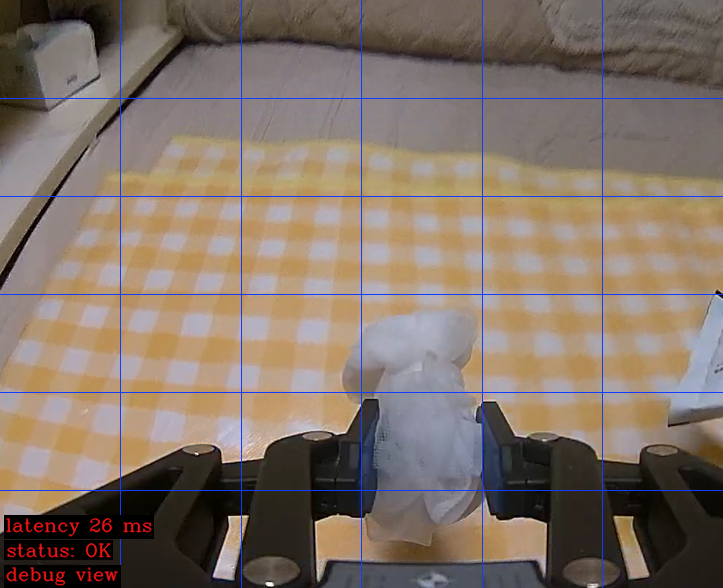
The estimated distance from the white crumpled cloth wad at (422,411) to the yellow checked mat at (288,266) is 11.0 in.
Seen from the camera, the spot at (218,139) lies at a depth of 20.2 in.
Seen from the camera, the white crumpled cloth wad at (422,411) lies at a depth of 5.1 in.
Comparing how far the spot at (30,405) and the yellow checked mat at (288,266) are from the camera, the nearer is the spot at (30,405).
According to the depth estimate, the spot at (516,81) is 25.6 in from the camera.
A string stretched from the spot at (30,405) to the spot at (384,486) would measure 11.0 in.
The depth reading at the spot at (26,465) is 10.4 in.
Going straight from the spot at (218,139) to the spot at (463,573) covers 20.3 in.
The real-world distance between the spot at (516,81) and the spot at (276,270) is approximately 17.7 in.
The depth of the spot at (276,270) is 15.5 in.
